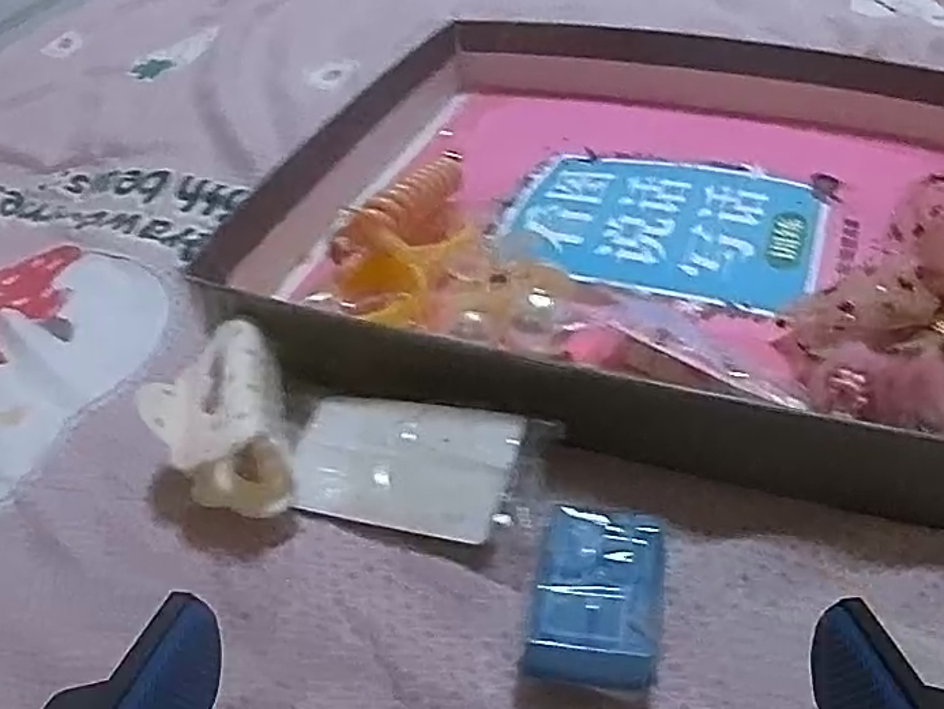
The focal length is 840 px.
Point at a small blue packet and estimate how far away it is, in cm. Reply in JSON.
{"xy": [602, 565], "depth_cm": 19.1}
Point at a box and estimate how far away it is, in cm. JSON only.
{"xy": [473, 79], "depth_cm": 42.4}
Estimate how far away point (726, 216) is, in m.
0.316
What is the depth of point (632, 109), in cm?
39.2
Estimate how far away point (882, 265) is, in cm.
25.6
